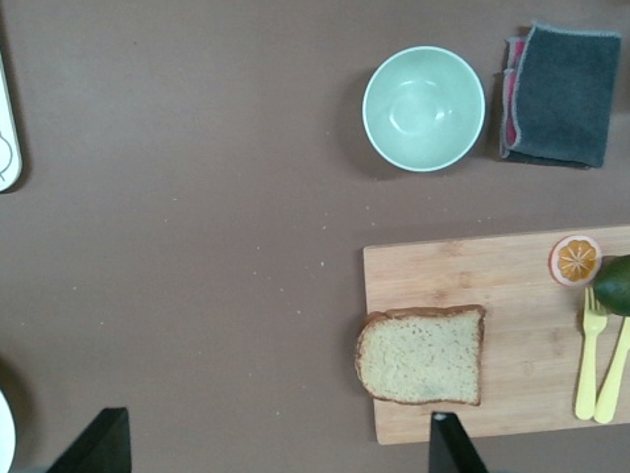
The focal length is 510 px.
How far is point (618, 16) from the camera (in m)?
0.54
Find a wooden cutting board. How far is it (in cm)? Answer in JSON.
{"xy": [494, 272], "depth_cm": 57.0}
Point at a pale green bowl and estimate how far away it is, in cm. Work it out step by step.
Location: (425, 98)
Edge pixels: (423, 46), (423, 170)
Span in the image = 170 - 46 = 124 px
True span ≈ 12.1 cm
Depth = focal length · true span / span in the image = 510 · 12.1 / 124 = 49.8 cm
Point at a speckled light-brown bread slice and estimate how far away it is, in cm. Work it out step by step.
Location: (418, 355)
Edge pixels: (357, 352), (480, 355)
Span in the image = √((480 - 357)² + (355 - 352)²) = 123 px
True span ≈ 13.7 cm
Depth = focal length · true span / span in the image = 510 · 13.7 / 123 = 56.8 cm
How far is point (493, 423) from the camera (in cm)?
60.1
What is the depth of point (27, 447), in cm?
61.9
